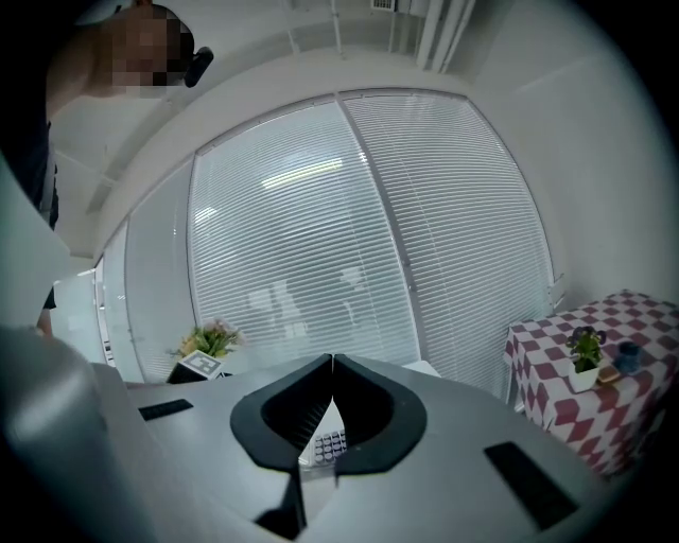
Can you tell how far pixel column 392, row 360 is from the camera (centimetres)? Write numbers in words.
Sixty-three centimetres.

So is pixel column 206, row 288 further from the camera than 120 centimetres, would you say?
Nope.

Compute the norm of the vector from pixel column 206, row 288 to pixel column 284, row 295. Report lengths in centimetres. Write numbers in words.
Forty-six centimetres.

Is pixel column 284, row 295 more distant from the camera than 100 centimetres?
Nope.

